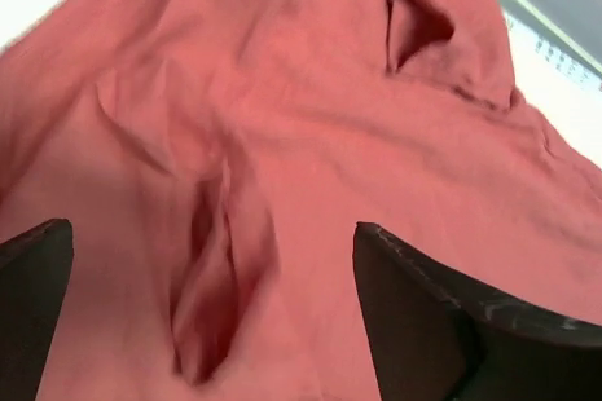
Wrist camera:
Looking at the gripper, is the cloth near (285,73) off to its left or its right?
right

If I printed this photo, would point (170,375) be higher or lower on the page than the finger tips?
lower

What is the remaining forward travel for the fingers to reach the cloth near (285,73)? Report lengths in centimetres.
12.5

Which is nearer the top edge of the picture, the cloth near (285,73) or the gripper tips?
the cloth near (285,73)

